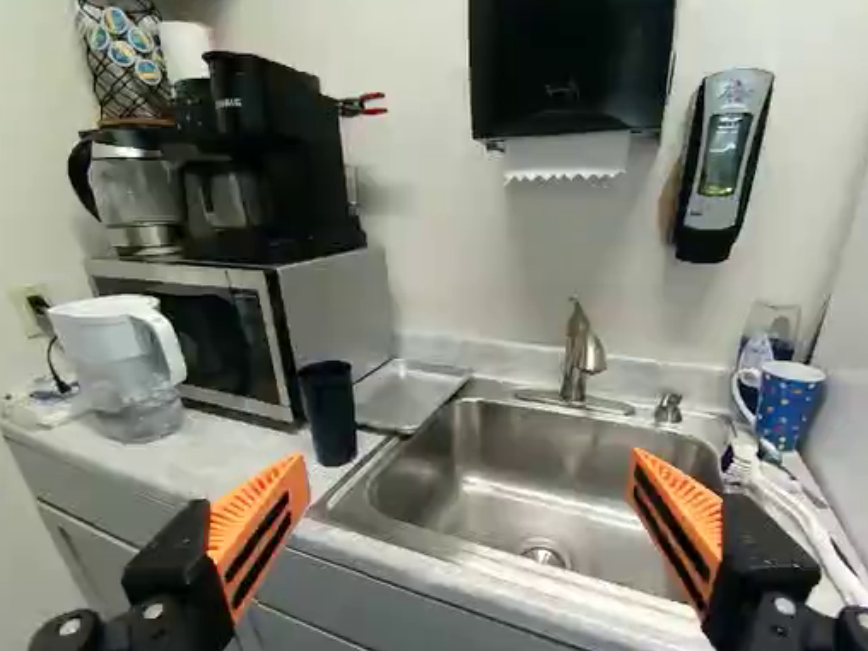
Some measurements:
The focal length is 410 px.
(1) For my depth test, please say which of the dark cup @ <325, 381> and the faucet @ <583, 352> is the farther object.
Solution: The faucet
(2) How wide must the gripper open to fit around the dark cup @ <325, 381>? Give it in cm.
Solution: 7.9 centimetres
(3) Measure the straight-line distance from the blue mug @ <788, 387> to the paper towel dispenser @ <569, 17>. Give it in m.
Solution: 0.675 metres
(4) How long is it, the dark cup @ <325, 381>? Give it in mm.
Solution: 183 millimetres
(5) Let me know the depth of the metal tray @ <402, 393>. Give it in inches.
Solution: 38.1 inches
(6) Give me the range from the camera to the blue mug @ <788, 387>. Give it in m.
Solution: 0.691 metres
